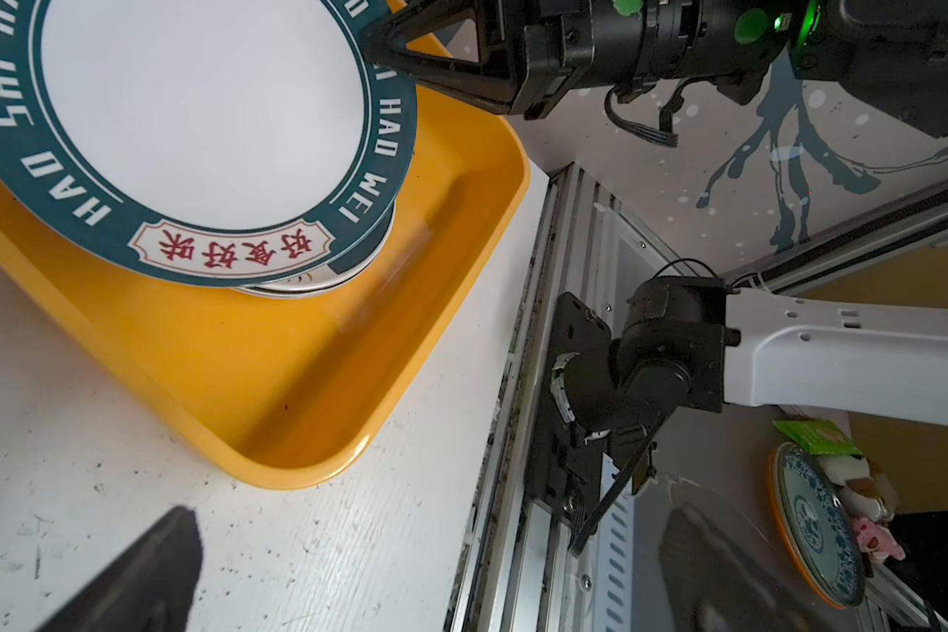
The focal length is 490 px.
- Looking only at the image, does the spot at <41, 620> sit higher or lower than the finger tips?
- lower
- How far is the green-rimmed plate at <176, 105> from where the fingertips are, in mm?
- around 187 millimetres
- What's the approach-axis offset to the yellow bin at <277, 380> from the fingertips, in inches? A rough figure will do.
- around 7 inches
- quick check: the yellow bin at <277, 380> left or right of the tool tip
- left
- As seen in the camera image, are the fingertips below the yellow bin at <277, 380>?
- yes
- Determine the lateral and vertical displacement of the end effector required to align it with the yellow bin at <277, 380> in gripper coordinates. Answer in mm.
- left by 90 millimetres, then down by 112 millimetres
